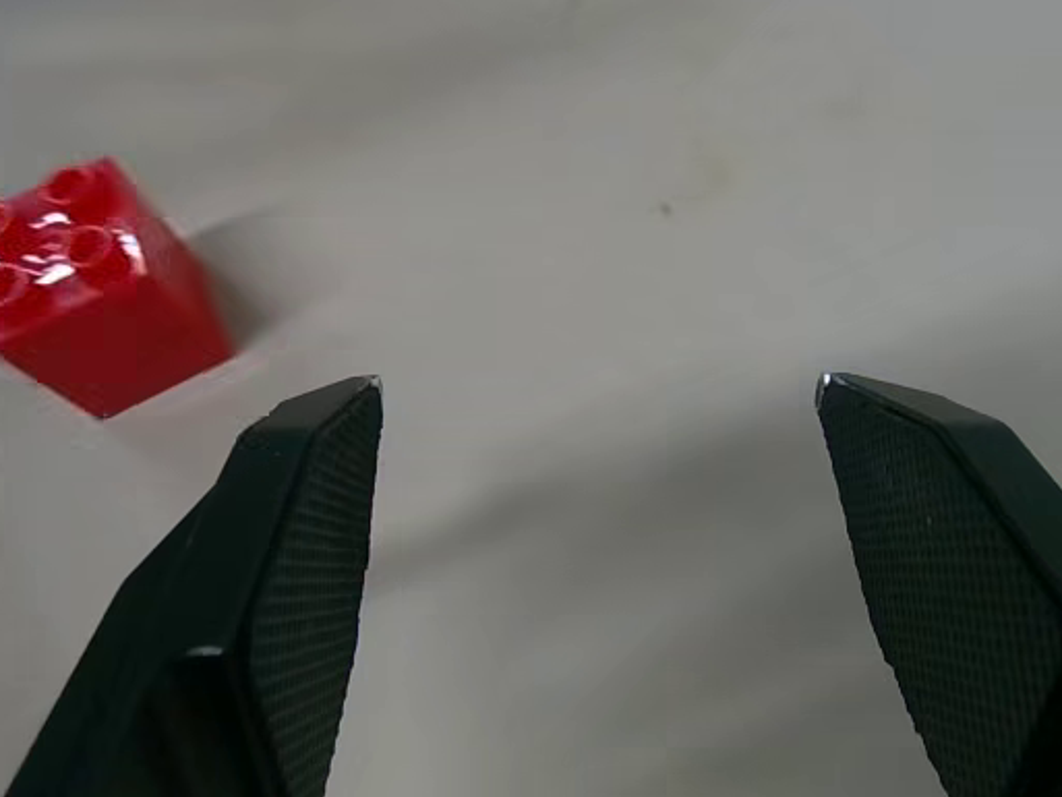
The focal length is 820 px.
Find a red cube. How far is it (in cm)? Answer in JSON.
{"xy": [90, 297], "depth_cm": 14.4}
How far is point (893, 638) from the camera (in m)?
0.08
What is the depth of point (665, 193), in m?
0.19
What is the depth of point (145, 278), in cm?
14.7
